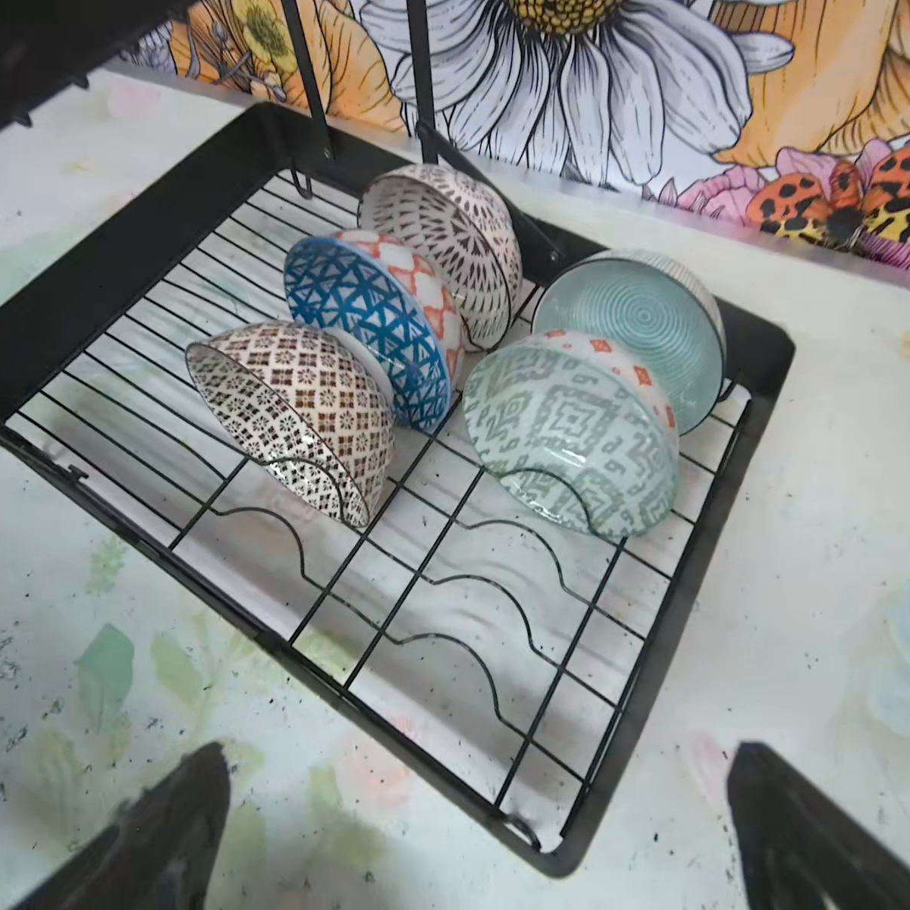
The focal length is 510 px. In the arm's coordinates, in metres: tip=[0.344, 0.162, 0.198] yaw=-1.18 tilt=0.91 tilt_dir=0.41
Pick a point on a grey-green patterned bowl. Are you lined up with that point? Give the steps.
Grey-green patterned bowl: pixel (572, 440)
Where the gripper would land if lowered vertically: (484, 750)
Error right in the picture ≈ 0.055 m
Error up in the picture ≈ 0.156 m
Picture right, in the arm's axes = (cos(yaw), sin(yaw)) = (cos(-1.18), sin(-1.18)) = (0.381, -0.925)
Picture up, in the arm's axes = (-sin(yaw), cos(yaw)) = (0.925, 0.381)
Move = error right * picture right + error up * picture up = 0.055 * (0.381, -0.925) + 0.156 * (0.925, 0.381) = (0.165, 0.009) m
New position = tip + move = (0.344, 0.162) + (0.165, 0.009) = (0.509, 0.171) m
Distance to move = sqrt(0.165^2 + 0.009^2) = 0.165 m
Lined up (within 0.02 m)? 0.165 >= 0.02, so no
